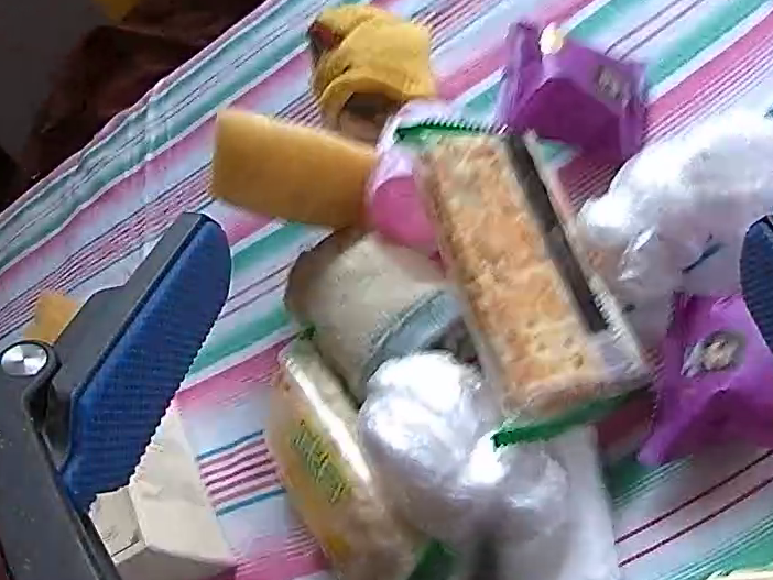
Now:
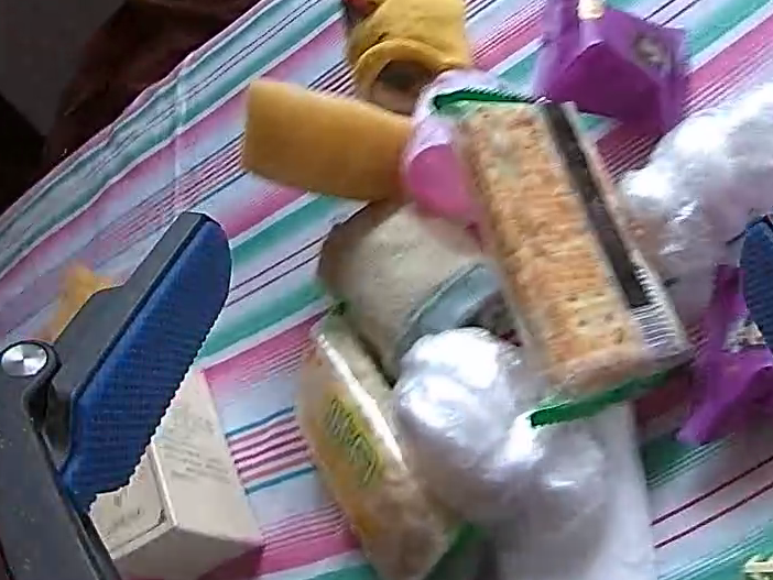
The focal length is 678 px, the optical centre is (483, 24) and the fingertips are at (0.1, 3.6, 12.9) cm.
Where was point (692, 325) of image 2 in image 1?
[650, 349]
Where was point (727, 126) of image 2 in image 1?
[684, 156]
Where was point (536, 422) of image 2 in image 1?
[499, 443]
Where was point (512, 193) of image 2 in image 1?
[473, 222]
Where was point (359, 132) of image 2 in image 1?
[325, 162]
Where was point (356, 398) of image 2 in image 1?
[323, 422]
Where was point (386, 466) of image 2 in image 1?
[354, 487]
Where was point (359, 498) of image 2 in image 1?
[328, 519]
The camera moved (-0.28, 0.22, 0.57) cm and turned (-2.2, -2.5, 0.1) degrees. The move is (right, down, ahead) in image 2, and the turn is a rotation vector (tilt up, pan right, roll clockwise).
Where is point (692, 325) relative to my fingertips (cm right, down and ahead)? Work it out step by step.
Same point in image 1: (650, 349)
Lens distortion: too large to triangulate
Depth by eye ≈ 18.3 cm
Right of the camera ≈ 6.3 cm
Down from the camera ≈ 9.1 cm
From the fingertips = (right, down, depth) − fingertips = (6.3, 9.1, 18.3) − (0.1, 3.6, 12.9) = (6.2, 5.5, 5.4) cm
Is that point where the fingertips would close? no
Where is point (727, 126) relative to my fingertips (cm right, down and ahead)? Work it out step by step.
Same point in image 1: (684, 156)
Lens distortion: too large to triangulate
Depth by eye ≈ 19.8 cm
Right of the camera ≈ 7.5 cm
Down from the camera ≈ 3.1 cm
From the fingertips = (right, down, depth) − fingertips = (7.5, 3.1, 19.8) − (0.1, 3.6, 12.9) = (7.4, -0.5, 6.9) cm
Is that point where the fingertips would close? no
